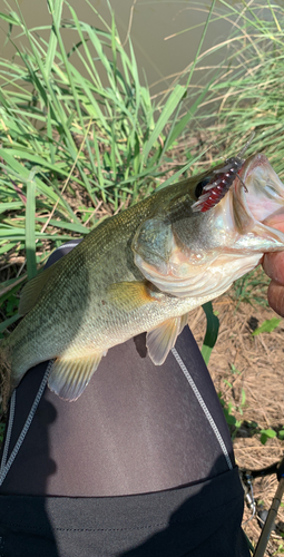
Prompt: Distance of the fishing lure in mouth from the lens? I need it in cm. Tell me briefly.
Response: In camera coordinates, the fishing lure in mouth has a depth of 22.7 centimetres.

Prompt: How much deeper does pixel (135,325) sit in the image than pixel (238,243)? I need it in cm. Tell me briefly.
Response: The camera's distance to pixel (135,325) is greater than its distance to pixel (238,243) by 6.1 centimetres.

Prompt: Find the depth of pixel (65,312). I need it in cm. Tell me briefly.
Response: The z-distance from the camera to pixel (65,312) is 32.5 centimetres.

